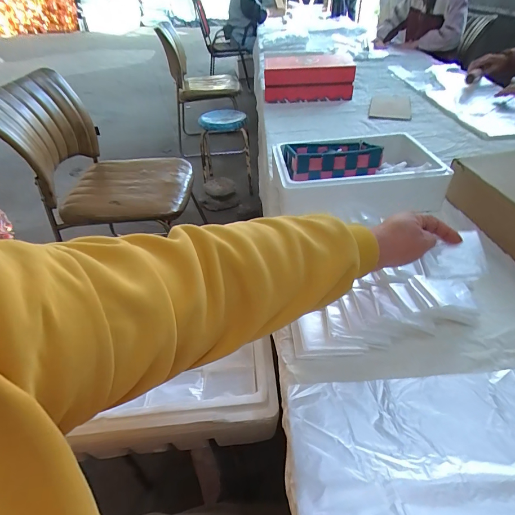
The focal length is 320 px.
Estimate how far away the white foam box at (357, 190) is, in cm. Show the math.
Endpoints: (275, 188), (452, 172)
Actual span ≈ 38.0 cm
Apparent span = √((452 - 275)² + (188 - 172)²) = 178 px
Depth = focal length · actual span / apparent span = 320 · 38.0 / 178 = 68.3 cm
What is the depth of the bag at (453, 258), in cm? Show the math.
Endpoints: (420, 260), (485, 260)
Actual span ≈ 8.6 cm
Apparent span = 485 - 420 = 65 px
Depth = focal length · actual span / apparent span = 320 · 8.6 / 65 = 42.3 cm
